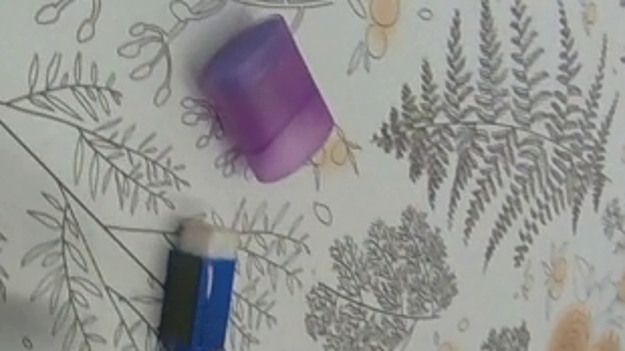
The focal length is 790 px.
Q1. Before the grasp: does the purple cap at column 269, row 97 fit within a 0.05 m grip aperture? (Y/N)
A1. Y

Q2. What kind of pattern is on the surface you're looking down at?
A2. It has a pattern of line-drawn leaves, fern fronds and sprigs on white, with some pale orange touches.

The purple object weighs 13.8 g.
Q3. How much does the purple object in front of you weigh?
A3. The purple object weighs 13.8 g.

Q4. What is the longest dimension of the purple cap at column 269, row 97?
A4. My estimate is 0.035 m.

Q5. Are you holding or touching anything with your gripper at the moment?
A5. My gripper isn't visible in this view, and I can't see anything being held or touched.

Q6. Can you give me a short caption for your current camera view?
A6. Two small colorful objects rest on a white surface with a botanical print.

